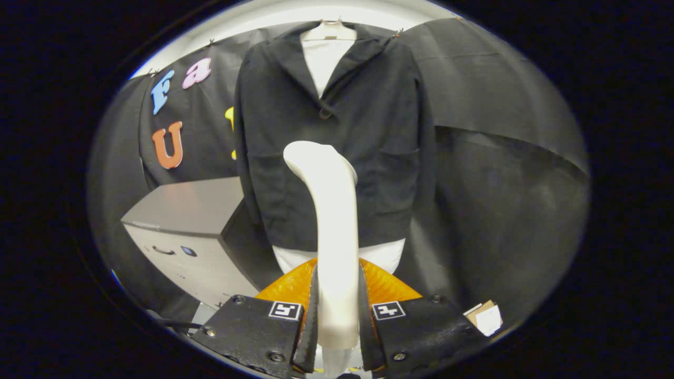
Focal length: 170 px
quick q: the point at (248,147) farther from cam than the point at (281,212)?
no
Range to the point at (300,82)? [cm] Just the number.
22.2
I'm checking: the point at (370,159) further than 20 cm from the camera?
yes
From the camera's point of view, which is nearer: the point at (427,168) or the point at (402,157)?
point at (402,157)
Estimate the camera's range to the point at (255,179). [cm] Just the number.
30.1
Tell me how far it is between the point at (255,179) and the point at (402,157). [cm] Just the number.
28.8
